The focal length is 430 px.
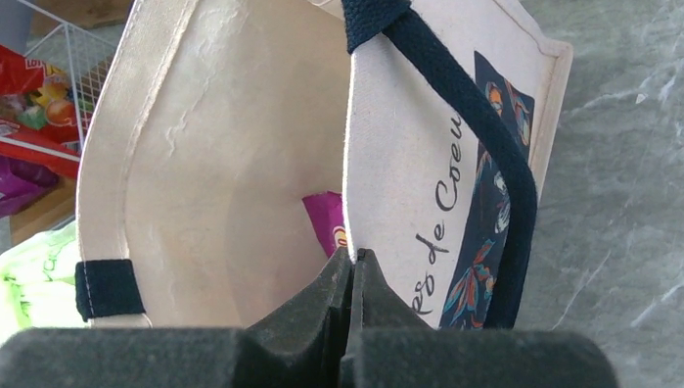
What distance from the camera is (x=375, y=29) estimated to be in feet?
0.460

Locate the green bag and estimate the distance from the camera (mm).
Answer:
(27, 277), 310 mm

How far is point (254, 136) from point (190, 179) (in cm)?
5.5

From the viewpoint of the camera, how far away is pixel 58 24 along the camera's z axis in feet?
2.319

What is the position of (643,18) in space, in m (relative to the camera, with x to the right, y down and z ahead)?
(0.244, -0.142, 0.327)

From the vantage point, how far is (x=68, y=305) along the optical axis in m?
0.287

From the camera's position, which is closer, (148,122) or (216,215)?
(148,122)

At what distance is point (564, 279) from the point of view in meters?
0.332

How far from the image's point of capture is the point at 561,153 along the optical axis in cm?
34.4

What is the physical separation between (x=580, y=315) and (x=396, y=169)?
259mm

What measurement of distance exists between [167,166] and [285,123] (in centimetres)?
9.0

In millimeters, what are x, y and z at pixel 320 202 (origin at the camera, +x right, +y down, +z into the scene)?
(-18, 7, 360)

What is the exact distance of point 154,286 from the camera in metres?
0.263

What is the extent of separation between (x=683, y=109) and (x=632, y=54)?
0.059m

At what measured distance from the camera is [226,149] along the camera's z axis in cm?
30.3

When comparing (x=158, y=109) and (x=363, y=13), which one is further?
(x=158, y=109)

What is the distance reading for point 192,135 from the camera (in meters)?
0.282
